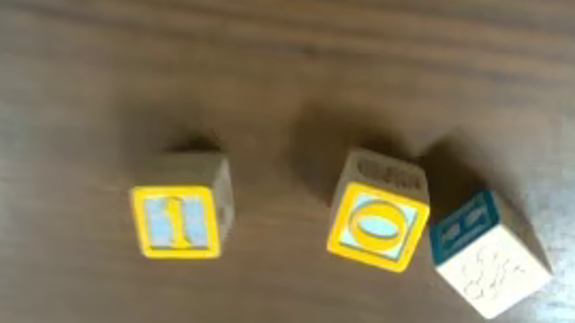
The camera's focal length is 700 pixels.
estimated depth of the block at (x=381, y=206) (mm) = 240
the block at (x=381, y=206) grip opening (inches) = 1.3
